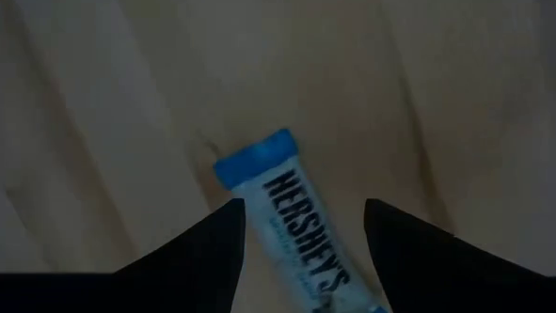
point (315, 139) depth value: 122 mm
point (221, 220) depth: 83 mm
point (533, 60) camera depth: 107 mm
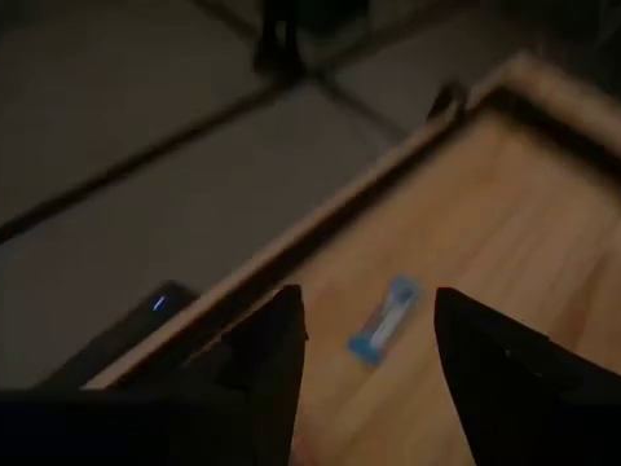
point (128, 161) depth value: 1677 mm
point (507, 221) depth: 521 mm
point (452, 118) camera depth: 615 mm
